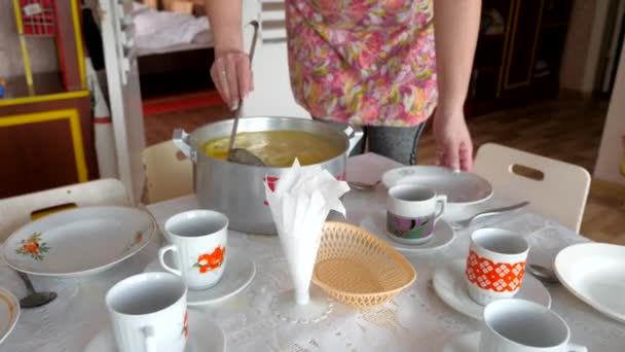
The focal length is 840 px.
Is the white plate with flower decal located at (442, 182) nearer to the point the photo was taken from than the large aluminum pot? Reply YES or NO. NO
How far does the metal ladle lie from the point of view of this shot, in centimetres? 145 cm
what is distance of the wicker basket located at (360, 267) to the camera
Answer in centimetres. 133 cm
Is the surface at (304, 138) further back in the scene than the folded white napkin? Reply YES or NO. YES
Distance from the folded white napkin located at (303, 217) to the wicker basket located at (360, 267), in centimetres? 19 cm
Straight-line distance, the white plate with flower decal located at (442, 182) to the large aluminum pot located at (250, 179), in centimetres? 45 cm
